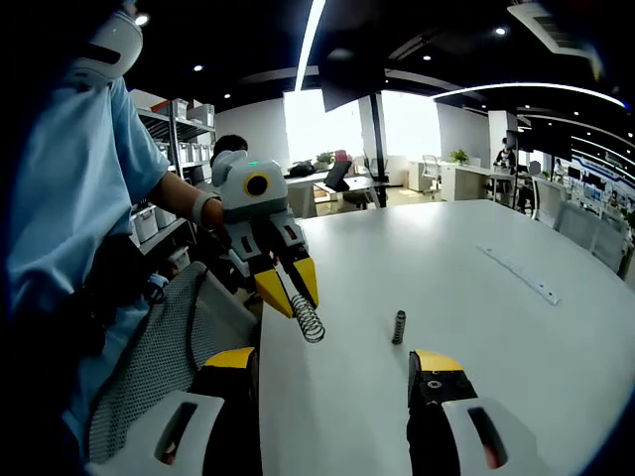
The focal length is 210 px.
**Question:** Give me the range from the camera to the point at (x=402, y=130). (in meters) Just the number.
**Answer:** 4.057

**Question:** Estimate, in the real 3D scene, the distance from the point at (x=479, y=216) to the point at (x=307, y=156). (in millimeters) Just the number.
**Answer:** 3979

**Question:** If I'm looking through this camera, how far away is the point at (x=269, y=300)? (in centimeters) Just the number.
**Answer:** 17.4

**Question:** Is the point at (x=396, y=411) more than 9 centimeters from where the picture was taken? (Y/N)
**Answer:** Y.

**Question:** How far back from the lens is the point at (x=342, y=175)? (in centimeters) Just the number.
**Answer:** 89.8

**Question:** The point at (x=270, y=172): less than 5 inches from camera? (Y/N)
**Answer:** N.

